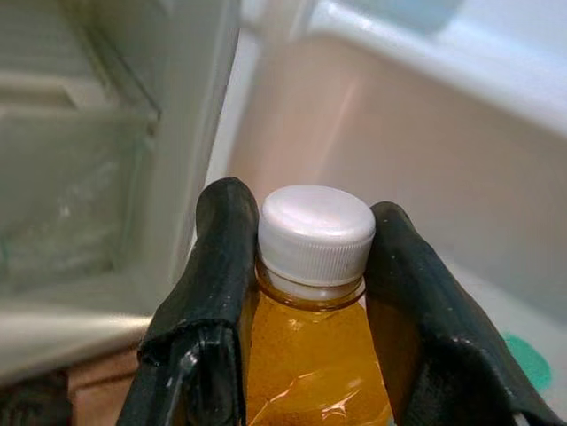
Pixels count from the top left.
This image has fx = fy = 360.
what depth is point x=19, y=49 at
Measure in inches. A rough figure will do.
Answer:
12 inches
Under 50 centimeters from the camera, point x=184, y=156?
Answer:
yes
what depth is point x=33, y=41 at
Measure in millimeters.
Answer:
319 millimeters
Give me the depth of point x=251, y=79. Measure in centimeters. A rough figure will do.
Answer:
21 centimeters
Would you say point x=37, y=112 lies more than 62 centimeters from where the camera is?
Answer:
no
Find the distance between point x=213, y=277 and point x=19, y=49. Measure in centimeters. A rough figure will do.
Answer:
34 centimeters
